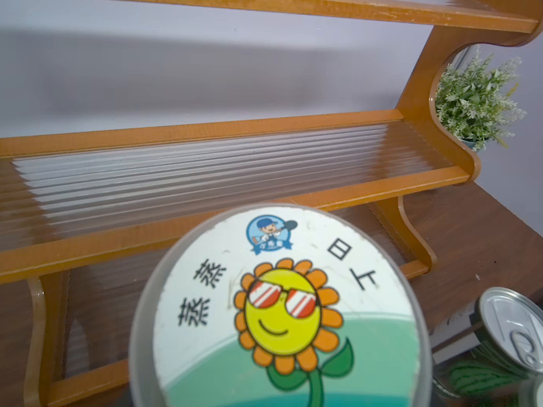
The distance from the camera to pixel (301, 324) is 6.3 centimetres.
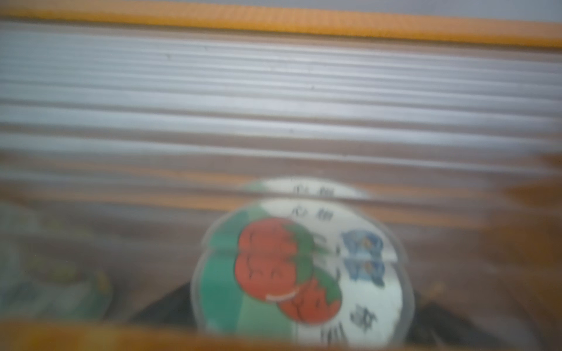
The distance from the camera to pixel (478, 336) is 14.1 centimetres.
